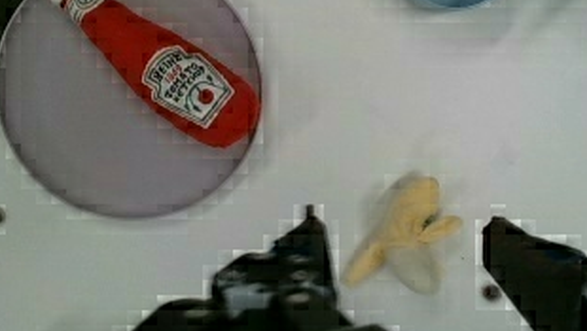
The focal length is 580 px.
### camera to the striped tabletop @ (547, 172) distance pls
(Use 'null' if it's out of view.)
null

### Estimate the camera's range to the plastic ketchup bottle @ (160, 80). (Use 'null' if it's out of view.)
51.4 centimetres

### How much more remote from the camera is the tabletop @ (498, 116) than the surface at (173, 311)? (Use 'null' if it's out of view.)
47.3 centimetres

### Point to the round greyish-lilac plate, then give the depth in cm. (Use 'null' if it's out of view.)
(50, 152), 57.5 centimetres

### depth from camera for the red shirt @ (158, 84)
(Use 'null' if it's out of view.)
null

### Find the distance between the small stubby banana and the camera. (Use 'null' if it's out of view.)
57.3 centimetres

